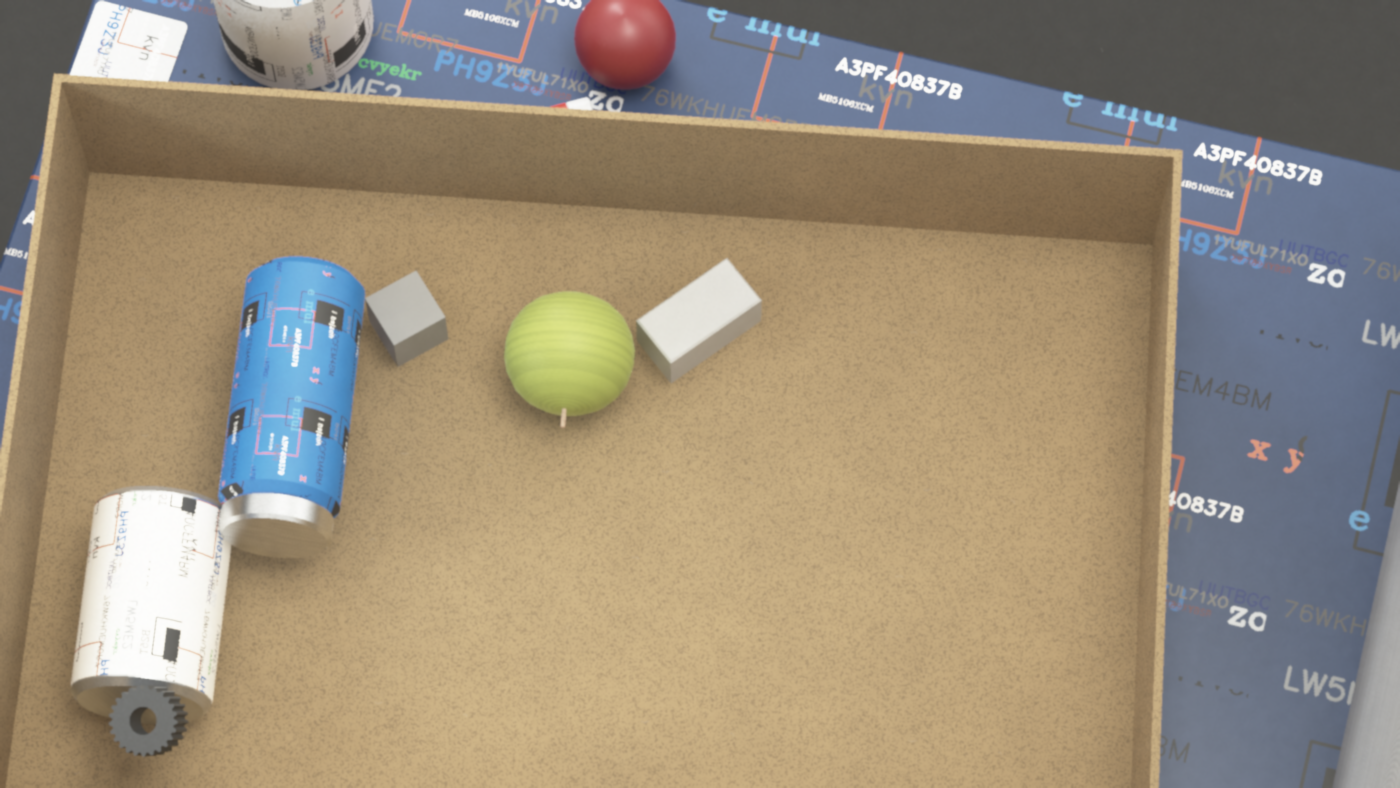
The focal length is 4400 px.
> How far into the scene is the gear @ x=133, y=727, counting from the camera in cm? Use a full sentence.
Looking through the camera, the gear @ x=133, y=727 is about 225 centimetres away.
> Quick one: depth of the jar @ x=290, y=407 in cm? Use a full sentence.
The camera sees the jar @ x=290, y=407 at a depth of 230 centimetres.
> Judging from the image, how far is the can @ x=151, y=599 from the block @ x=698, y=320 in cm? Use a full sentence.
Between the can @ x=151, y=599 and the block @ x=698, y=320, the distance is 33 centimetres.
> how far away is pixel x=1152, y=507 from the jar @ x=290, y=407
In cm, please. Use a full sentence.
The segment joining the jar @ x=290, y=407 and pixel x=1152, y=507 has a length of 45 centimetres.
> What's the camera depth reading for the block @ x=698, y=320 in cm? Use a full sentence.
The range from the camera to the block @ x=698, y=320 is 238 centimetres.
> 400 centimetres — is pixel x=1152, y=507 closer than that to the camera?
Yes
